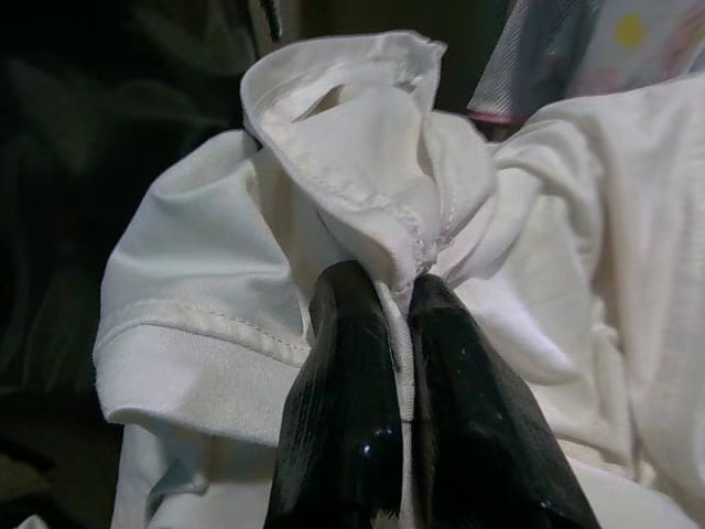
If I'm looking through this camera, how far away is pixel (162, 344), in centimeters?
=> Roughly 9.1 centimeters.
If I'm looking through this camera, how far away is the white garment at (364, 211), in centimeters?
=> Roughly 10.2 centimeters.
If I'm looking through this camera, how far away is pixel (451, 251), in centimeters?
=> Roughly 11.6 centimeters.
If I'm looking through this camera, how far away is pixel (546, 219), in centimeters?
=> Roughly 14.3 centimeters.
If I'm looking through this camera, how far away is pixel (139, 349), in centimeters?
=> Roughly 8.9 centimeters.
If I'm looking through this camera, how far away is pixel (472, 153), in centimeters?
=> Roughly 13.9 centimeters.
